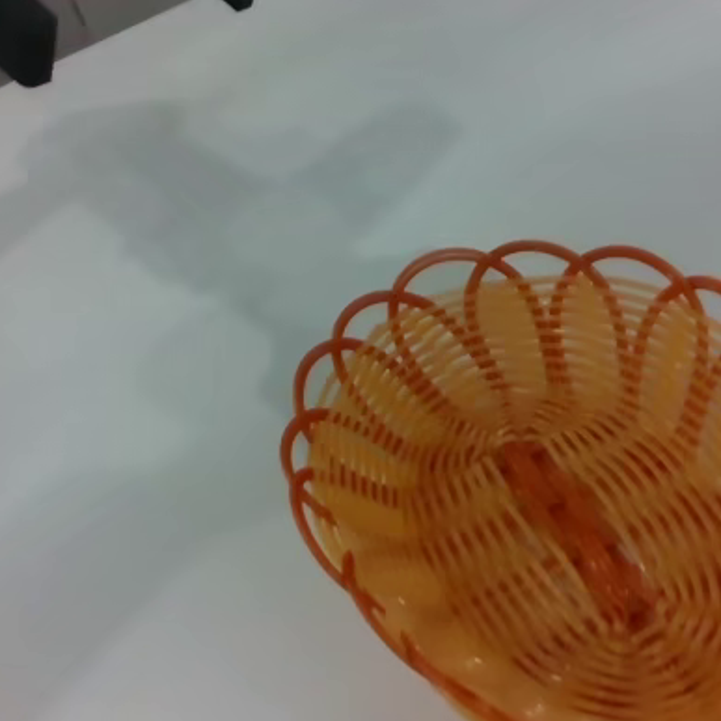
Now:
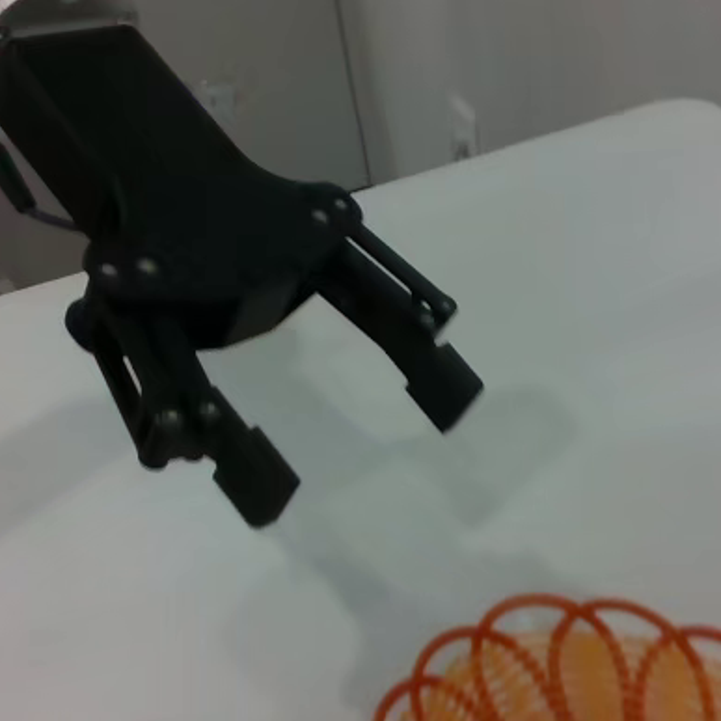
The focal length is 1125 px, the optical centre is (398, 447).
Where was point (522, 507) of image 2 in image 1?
[448, 227]
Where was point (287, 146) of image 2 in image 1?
out of view
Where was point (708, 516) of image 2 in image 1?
[628, 201]
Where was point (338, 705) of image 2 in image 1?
[285, 418]
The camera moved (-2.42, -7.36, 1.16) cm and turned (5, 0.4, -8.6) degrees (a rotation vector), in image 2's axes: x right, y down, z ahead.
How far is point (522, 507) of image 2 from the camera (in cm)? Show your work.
Match in image 1: (448, 227)
Lens distortion: small
Corrected for the turn = (448, 227) rotated by (-5, -0.4, 8.6) degrees = (464, 336)
Shift in y = 336 - 507 = -171 px
Pixels from centre = 336 - 447 = -111 px
Depth = (focal length × move down - pixels from centre × move ahead) / shift = (1125 × (-7.36) - (-111) × 1.16) / (-171) = (-8280 - (-128.76)) / (-171) = -8151.24 / (-171) = 47.7 cm
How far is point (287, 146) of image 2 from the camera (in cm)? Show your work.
Match in image 1: out of view, so can't triangulate
Estimated depth ≈ 207.3 cm
